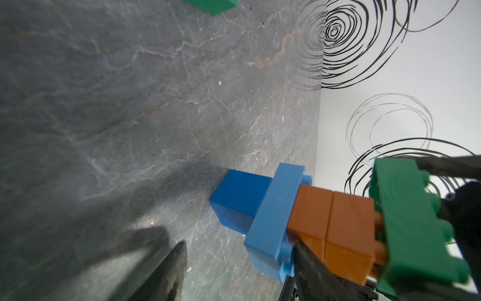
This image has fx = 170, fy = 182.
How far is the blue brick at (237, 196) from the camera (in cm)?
12.8
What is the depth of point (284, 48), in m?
0.22
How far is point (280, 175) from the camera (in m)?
0.11
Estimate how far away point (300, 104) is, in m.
0.32
